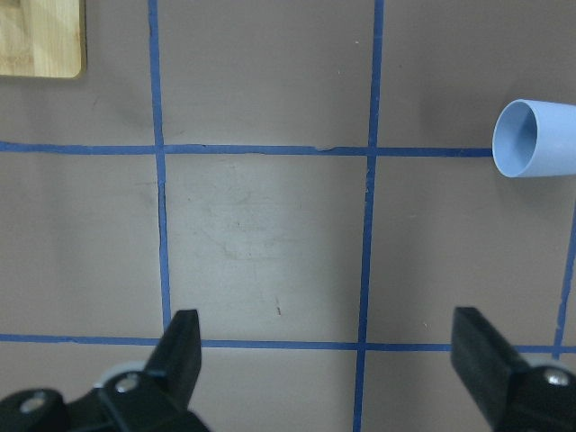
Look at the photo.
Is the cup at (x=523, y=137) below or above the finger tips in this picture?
above

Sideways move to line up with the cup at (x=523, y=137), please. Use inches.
right by 9 inches

